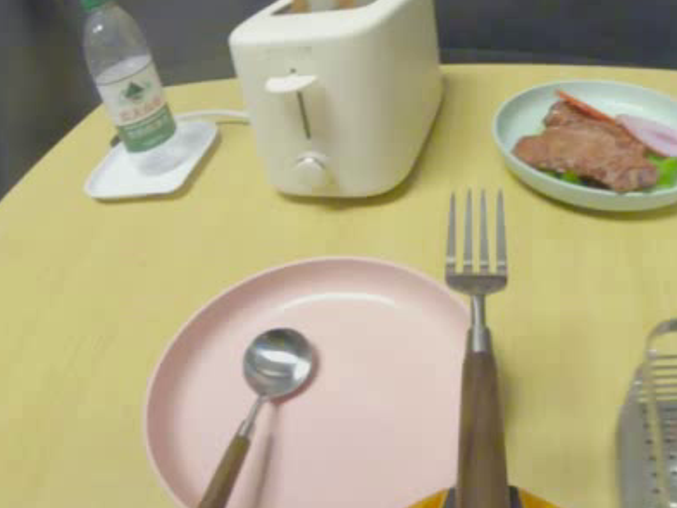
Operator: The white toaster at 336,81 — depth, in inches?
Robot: 15.7
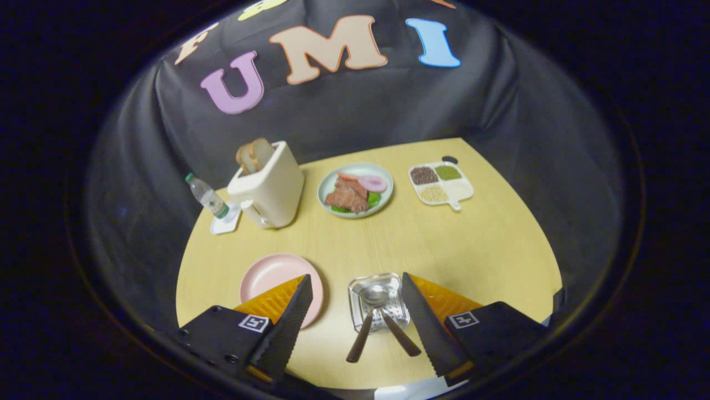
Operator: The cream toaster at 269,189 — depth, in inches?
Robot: 15.0
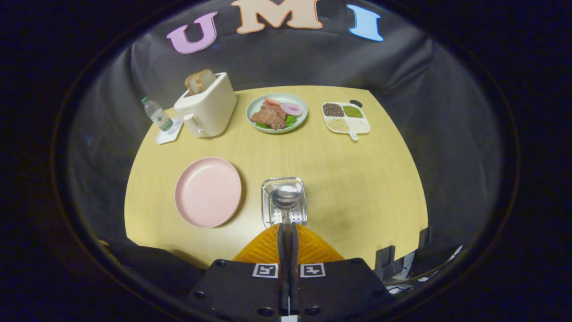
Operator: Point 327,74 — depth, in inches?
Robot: 22.0
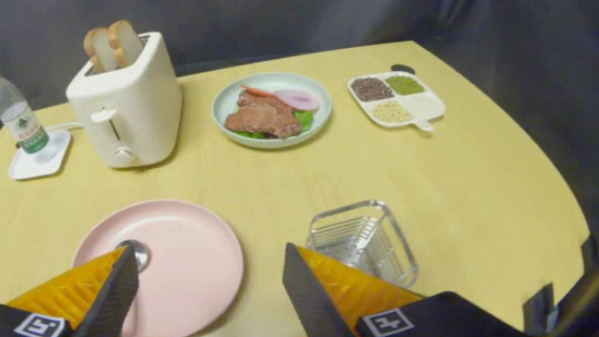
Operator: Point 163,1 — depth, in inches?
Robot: 22.0
